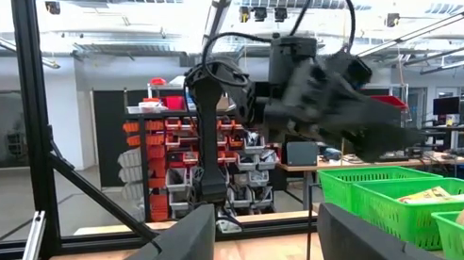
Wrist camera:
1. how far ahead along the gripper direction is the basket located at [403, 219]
7.2 inches
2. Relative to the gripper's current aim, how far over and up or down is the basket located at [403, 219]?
right: 6.5 inches and down: 4.4 inches
